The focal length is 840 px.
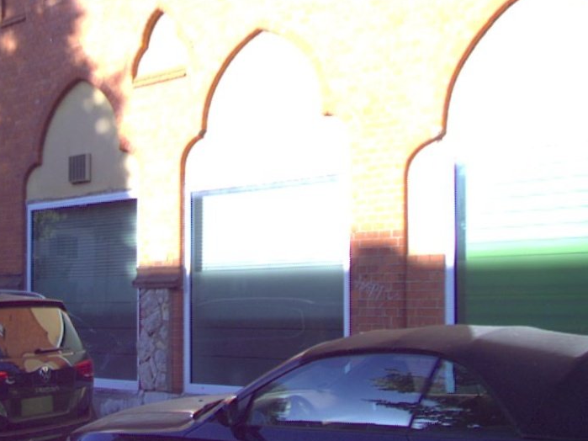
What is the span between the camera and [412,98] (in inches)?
317

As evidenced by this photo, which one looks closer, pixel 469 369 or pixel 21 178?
pixel 469 369

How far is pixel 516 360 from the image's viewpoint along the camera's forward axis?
3.74 metres

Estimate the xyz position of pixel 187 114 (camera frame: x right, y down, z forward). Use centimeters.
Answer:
(-119, -114, 935)

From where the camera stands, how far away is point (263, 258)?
111ft

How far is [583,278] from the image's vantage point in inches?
1026

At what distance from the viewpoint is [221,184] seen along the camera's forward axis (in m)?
9.15

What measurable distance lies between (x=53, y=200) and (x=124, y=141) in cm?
144

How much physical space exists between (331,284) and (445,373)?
93.5ft

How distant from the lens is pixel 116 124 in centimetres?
1000

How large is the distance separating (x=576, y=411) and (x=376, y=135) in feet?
16.0

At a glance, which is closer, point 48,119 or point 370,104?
point 370,104

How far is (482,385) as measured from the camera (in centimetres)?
383

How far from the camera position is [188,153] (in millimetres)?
9402

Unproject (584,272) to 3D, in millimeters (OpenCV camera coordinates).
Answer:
(8166, 1523, 26085)

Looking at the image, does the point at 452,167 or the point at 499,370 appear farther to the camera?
the point at 452,167

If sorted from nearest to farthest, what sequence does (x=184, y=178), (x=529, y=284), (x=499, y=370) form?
(x=499, y=370) → (x=529, y=284) → (x=184, y=178)

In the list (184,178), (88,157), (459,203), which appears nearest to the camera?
(459,203)

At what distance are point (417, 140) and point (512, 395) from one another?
4.58 meters

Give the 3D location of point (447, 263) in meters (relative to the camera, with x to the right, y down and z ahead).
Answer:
(1.31, 0.39, 7.77)

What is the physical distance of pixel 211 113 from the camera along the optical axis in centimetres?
933

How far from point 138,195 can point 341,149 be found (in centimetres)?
262

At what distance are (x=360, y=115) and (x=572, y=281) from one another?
2036cm
